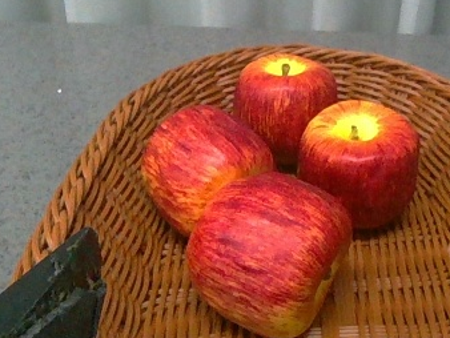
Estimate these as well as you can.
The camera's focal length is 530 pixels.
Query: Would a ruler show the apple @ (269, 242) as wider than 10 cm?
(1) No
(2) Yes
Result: 1
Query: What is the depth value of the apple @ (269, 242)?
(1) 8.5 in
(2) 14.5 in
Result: 1
